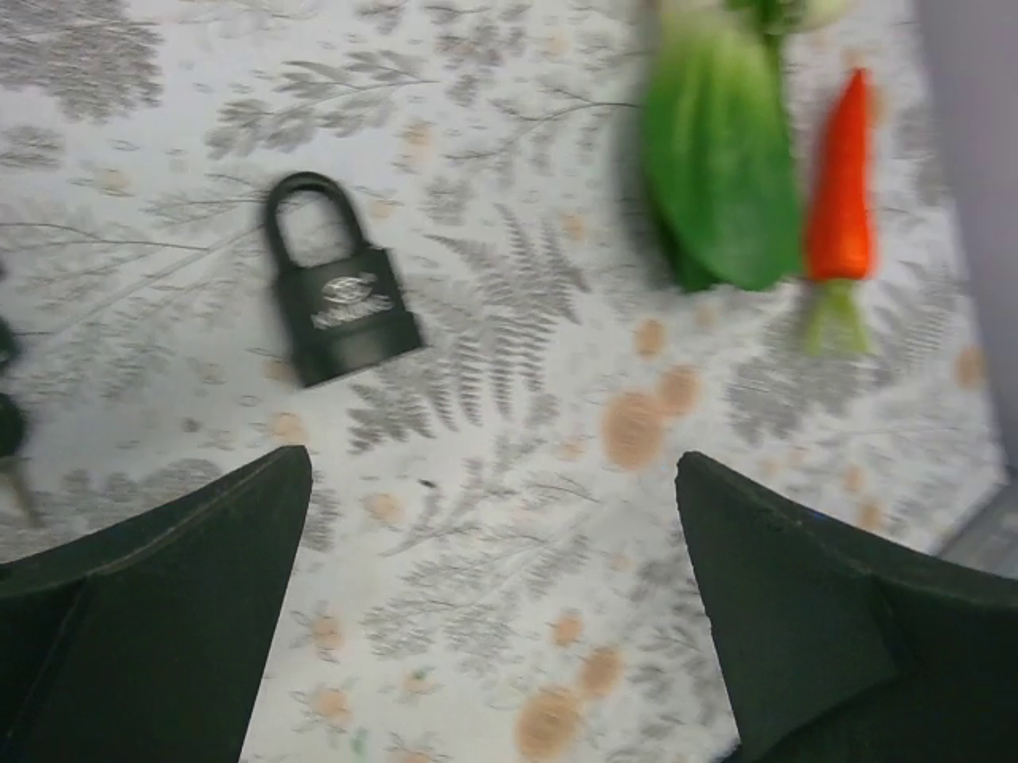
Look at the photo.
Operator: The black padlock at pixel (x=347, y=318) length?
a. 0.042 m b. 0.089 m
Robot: b
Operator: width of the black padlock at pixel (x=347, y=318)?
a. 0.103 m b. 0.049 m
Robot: b
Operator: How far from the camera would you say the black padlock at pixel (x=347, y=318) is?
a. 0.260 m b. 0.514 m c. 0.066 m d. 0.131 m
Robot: a
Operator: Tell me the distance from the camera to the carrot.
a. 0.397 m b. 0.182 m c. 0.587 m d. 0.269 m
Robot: a
